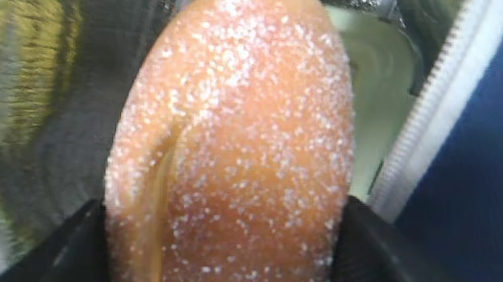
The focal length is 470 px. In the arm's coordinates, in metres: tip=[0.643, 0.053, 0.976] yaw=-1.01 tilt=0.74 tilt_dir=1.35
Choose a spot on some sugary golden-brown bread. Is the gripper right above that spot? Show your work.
Sugary golden-brown bread: at (233, 168)
Going straight down, the gripper lands at: (220, 230)
Offset right in the image ≈ 0.017 m
Offset up in the image ≈ 0.016 m
Image right, in the arm's axes = (cos(yaw), sin(yaw)) = (cos(-1.01), sin(-1.01)) = (0.532, -0.847)
Image up, in the arm's axes = (-sin(yaw), cos(yaw)) = (0.847, 0.532)
Move = offset right × image right + offset up × image up = 0.017 × (0.532, -0.847) + 0.016 × (0.847, 0.532) = (0.023, -0.006) m
Goal = tip + move = (0.643, 0.053) + (0.023, -0.006) = (0.666, 0.047) m
Distance to move = √(0.023² + (-0.006)²) = 0.024 m
Lined up (within 0.02 m)? 0.024 ≥ 0.02, so no
